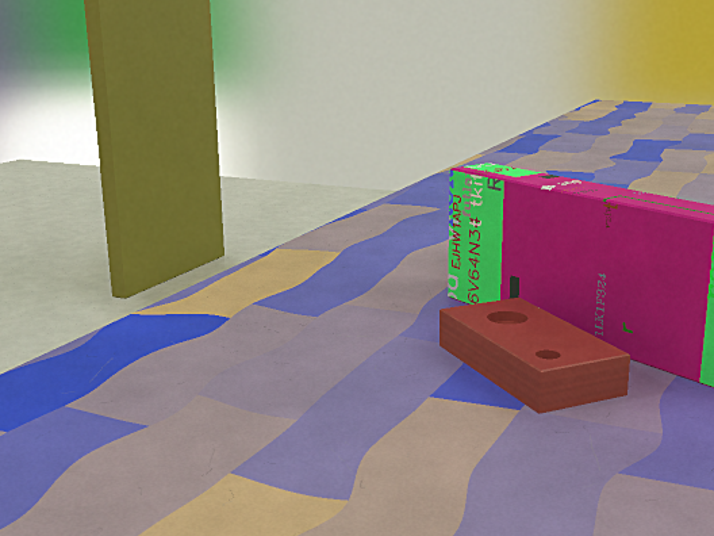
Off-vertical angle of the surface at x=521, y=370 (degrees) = 1°
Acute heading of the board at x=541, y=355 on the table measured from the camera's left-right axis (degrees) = 68°
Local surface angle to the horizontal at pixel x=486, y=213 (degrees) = 90°
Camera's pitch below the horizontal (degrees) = 16°
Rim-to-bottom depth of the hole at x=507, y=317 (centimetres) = 0.4cm
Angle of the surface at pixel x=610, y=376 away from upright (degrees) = 0°
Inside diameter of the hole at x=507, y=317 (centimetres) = 1.6cm
